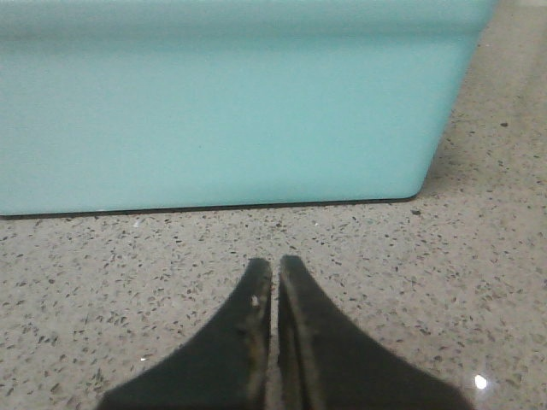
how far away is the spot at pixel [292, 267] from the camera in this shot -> 10.5 cm
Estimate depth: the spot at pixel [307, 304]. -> 8.5 cm
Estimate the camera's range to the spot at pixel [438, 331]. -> 16.1 cm
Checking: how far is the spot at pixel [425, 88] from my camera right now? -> 17.8 cm
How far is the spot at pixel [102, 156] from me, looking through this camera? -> 18.7 cm
